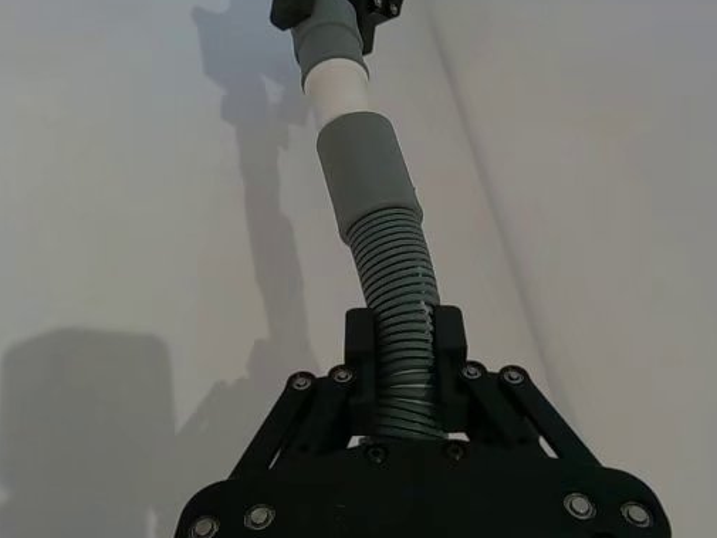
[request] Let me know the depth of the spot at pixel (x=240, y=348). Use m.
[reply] The camera is 0.224 m from the spot at pixel (x=240, y=348).
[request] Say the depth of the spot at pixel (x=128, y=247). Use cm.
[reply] It's roughly 21.3 cm from the lens.
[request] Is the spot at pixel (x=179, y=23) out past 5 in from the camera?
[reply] yes
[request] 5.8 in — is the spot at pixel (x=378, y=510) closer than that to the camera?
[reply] yes
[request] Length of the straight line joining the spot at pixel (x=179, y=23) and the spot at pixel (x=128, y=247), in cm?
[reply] The distance is about 16.1 cm.
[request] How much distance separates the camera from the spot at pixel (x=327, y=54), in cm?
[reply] About 21.7 cm.
